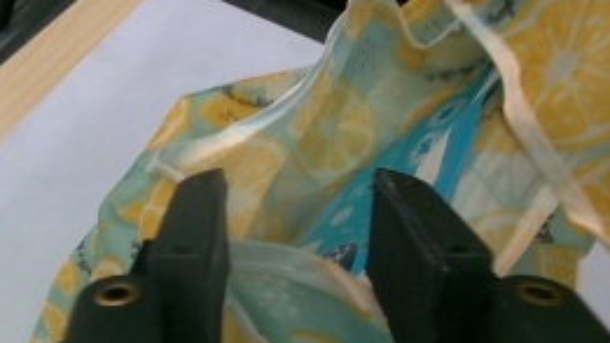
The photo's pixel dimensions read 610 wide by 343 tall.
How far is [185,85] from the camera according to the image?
45.5 centimetres

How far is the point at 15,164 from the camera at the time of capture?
1.239 feet

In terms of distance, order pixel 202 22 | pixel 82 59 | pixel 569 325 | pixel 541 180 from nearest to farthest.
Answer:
pixel 569 325 → pixel 541 180 → pixel 82 59 → pixel 202 22

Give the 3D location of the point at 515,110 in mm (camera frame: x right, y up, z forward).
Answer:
(63, 18, 160)

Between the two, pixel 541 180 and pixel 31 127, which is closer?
pixel 541 180

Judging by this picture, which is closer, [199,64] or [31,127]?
[31,127]

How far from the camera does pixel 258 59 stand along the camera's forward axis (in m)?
0.490

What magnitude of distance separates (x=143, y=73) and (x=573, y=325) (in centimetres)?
44.2

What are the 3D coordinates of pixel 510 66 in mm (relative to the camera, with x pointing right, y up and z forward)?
(63, 33, 166)

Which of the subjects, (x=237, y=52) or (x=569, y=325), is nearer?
(x=569, y=325)

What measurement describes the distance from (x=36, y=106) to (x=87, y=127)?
0.050 metres

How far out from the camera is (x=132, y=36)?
47.5cm

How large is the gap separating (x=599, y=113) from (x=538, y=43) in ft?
0.109

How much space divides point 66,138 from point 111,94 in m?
0.059

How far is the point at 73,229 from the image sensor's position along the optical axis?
0.360m

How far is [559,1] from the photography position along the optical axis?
0.542ft

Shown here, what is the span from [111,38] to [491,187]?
414 mm

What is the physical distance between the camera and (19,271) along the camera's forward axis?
335mm

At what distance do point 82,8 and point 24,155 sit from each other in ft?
0.629

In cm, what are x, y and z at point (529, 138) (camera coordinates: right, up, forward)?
(6.5, 1.0, 15.7)

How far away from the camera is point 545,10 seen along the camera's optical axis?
16.8 centimetres

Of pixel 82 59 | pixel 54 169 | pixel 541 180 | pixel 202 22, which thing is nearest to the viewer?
pixel 541 180

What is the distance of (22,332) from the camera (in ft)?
1.033
